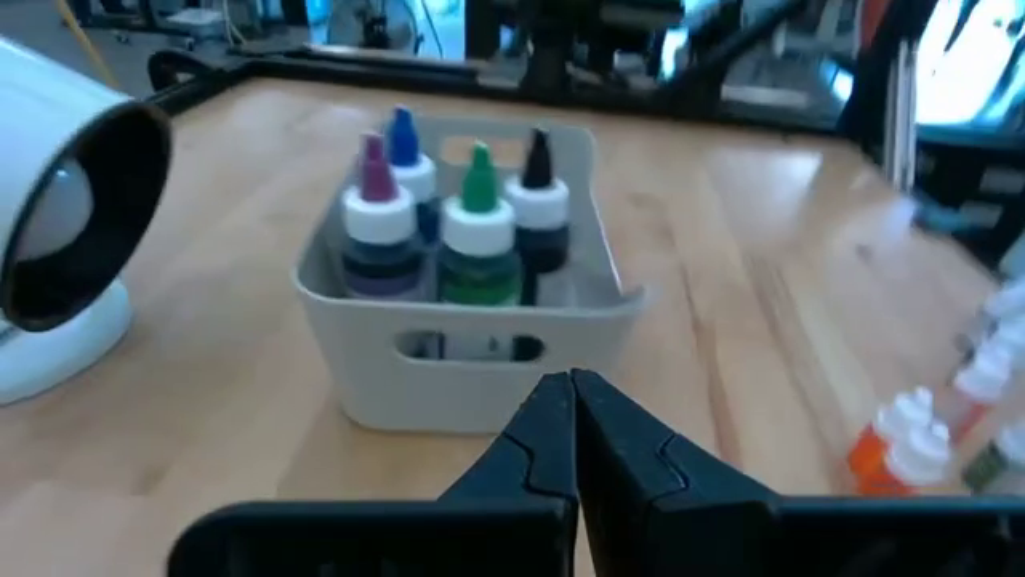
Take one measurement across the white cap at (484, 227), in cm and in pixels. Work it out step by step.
Real span ~ 2.8 cm
Edges: (443, 225), (513, 229)
Span in pixels = sqrt((513 - 443)**2 + (229 - 225)**2) = 70 px
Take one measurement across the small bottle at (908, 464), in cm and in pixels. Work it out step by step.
Real span ~ 4.1 cm
Edges: (857, 488), (948, 446)
Span in pixels = sqrt((948 - 857)**2 + (488 - 446)**2) = 100 px
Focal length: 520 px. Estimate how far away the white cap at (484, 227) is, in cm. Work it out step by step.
Depth = focal length * real span / span in pixels = 520 * 2.8 / 70 = 20.8 cm
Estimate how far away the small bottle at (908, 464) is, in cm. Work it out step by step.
Depth = focal length * real span / span in pixels = 520 * 4.1 / 100 = 21.3 cm
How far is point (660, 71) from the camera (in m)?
0.66
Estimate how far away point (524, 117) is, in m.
0.59
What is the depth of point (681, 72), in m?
0.61
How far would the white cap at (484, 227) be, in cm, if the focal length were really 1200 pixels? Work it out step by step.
Depth = focal length * real span / span in pixels = 1200 * 2.8 / 70 = 48.0 cm
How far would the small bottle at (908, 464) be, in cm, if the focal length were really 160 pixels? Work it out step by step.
Depth = focal length * real span / span in pixels = 160 * 4.1 / 100 = 6.6 cm
